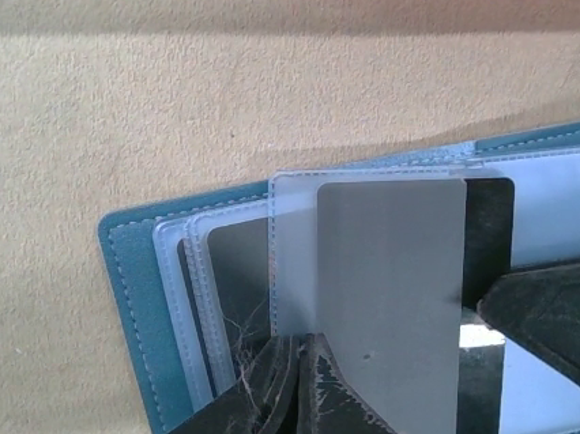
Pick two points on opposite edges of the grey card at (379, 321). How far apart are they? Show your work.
Real size ≈ 4.0 cm
Opposite edges: (317, 321), (459, 321)
Apparent size = 459 − 317 = 142 px
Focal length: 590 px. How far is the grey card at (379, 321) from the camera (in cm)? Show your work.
Distance from the camera = focal length × real size / apparent size = 590 × 4.0 / 142 = 16.6 cm
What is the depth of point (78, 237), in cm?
14.0
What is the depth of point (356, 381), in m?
0.160
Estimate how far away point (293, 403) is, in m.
0.097
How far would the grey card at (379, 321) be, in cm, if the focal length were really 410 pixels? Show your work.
Distance from the camera = focal length × real size / apparent size = 410 × 4.0 / 142 = 11.5 cm
